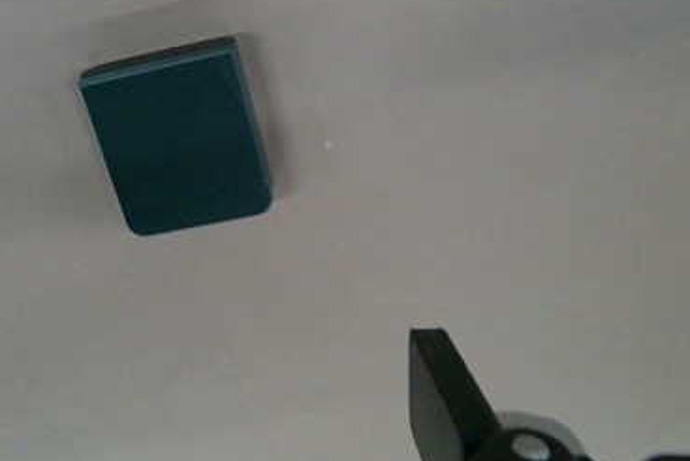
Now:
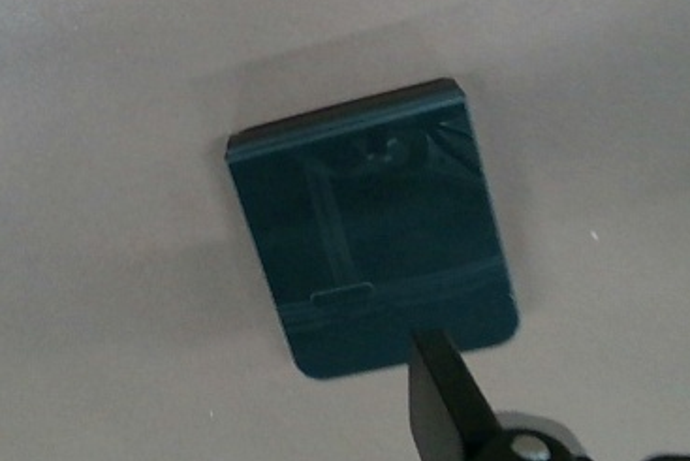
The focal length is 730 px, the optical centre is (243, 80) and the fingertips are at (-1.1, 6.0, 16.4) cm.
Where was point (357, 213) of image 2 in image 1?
[167, 126]
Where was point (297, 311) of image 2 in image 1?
[129, 193]
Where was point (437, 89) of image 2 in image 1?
[222, 43]
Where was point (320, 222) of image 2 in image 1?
[143, 132]
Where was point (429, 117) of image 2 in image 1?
[215, 63]
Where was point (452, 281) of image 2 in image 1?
[228, 172]
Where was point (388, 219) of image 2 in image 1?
[188, 130]
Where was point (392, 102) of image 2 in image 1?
[192, 50]
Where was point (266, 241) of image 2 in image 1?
[105, 143]
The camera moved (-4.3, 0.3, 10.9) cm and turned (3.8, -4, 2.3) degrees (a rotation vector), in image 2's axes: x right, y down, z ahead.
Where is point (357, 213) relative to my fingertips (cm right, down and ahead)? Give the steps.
In image 1: (167, 126)
Lens distortion: small
Corrected for the turn = (167, 126) rotated by (-3.8, 4, -2.3) degrees = (221, 177)
Parallax in x = 221 - 357 = -136 px
Pixels from centre = 221 - 243 = -22 px
Depth = (focal length * move right - pixels from centre * move ahead) / parallax = (730 * (-4.3) - (-22) * 10.9) / (-136) = (-3139 - (-239.8)) / (-136) = -2899.2 / (-136) = 21.3 cm
Right of the camera = (x - centre x) * depth / focal length = (357 - 243) * 21.3 / 730 = 3.3 cm
Down from the camera = (y - centre y) * depth / focal length = (213 - 80) * 21.3 / 730 = 3.9 cm
Offset = (right, down, depth) - fingertips = (3.3, 3.9, 21.3) - (-1.1, 6.0, 16.4) = (4.4, -2.1, 4.9) cm
If I closed now, would that point be between the fingertips? no
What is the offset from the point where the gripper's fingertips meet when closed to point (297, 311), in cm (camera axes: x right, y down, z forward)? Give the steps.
In image 1: (129, 193)
Lens distortion: small
Corrected for the turn = (129, 193) rotated by (-3.8, 4, -2.3) degrees = (185, 246)
Parallax in x = 185 - 297 = -112 px
Pixels from centre = 185 - 243 = -58 px
Depth = (focal length * move right - pixels from centre * move ahead) / parallax = (730 * (-4.3) - (-58) * 10.9) / (-112) = (-3139 - (-632.2)) / (-112) = -2506.8 / (-112) = 22.4 cm
Right of the camera = (x - centre x) * depth / focal length = (297 - 243) * 22.4 / 730 = 1.7 cm
Down from the camera = (y - centre y) * depth / focal length = (311 - 80) * 22.4 / 730 = 7.1 cm
Offset = (right, down, depth) - fingertips = (1.7, 7.1, 22.4) - (-1.1, 6.0, 16.4) = (2.8, 1.1, 6.0) cm
If I closed now, would that point be between the fingertips? no
